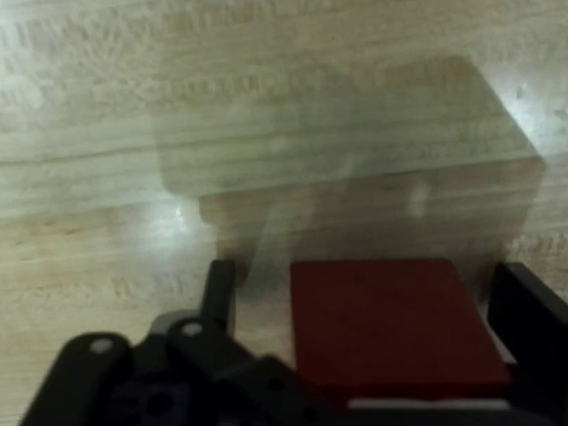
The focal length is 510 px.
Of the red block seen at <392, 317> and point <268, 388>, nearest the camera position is point <268, 388>.
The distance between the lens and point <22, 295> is 0.163 meters.
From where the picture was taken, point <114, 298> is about 0.165 meters away.
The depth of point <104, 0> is 0.120 meters.
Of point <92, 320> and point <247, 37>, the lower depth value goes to point <247, 37>.
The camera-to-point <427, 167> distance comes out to 0.143 meters.
